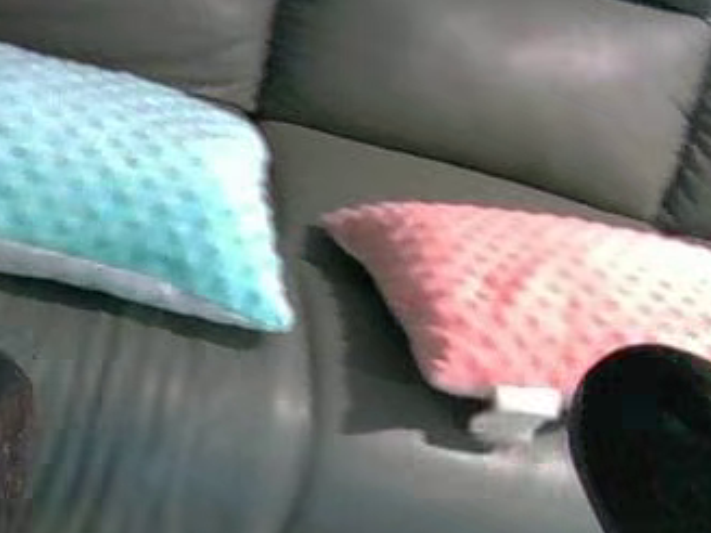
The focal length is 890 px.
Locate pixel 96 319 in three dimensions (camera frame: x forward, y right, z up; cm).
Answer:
(56.5, -17.1, -3.5)

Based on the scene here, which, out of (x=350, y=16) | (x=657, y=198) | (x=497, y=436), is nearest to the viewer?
(x=497, y=436)

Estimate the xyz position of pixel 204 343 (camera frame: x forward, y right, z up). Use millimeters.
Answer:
(590, -103, -52)

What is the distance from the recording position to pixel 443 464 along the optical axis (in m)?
0.62

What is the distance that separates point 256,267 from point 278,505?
0.533 ft

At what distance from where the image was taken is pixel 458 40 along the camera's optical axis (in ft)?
3.26

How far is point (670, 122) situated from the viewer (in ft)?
3.67

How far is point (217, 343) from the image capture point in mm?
595

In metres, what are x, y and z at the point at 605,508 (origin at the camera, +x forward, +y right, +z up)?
(0.098, 0.027, -0.027)

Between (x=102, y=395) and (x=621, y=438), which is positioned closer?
(x=621, y=438)

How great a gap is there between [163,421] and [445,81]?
0.58 m

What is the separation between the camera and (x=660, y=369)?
98 mm

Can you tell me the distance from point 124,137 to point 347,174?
364mm

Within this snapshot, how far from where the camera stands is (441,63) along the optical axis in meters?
0.99

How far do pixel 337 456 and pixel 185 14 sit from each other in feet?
1.74

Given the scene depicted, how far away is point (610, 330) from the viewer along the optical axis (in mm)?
656

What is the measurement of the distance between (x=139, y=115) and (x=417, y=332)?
24.6cm

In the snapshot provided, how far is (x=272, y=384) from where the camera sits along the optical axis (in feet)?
1.95

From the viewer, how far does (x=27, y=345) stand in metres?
0.53

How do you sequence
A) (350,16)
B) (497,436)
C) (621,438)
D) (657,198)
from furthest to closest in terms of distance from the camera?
(657,198) > (350,16) > (497,436) > (621,438)

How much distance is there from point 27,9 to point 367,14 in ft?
1.17

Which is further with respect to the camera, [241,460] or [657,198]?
[657,198]

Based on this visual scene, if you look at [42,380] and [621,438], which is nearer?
[621,438]
